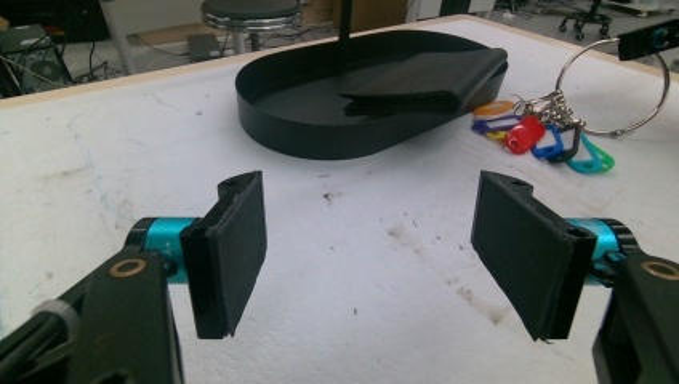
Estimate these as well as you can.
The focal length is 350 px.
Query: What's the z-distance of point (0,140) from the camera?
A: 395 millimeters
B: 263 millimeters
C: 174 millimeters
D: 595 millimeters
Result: B
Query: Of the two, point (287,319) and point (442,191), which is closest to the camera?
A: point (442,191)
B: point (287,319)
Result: B
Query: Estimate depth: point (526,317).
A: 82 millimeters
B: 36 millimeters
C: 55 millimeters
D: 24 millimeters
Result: A
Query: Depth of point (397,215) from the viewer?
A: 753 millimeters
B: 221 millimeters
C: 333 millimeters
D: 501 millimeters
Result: B
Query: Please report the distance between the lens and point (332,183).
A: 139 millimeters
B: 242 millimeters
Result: B
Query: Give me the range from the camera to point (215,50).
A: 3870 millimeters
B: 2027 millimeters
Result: B
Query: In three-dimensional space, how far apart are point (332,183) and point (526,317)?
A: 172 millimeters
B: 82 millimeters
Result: A
